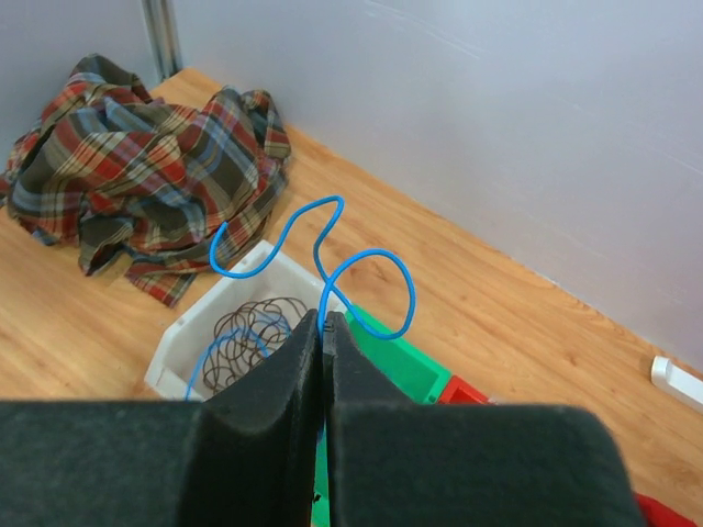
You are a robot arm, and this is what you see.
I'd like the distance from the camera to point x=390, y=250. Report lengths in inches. 24.5 in
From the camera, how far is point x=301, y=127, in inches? 27.7 in
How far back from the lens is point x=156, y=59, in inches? 28.9 in
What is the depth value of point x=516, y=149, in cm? 52.9 cm
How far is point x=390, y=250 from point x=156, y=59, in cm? 48.4 cm
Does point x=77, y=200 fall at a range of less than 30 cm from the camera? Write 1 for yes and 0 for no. 0
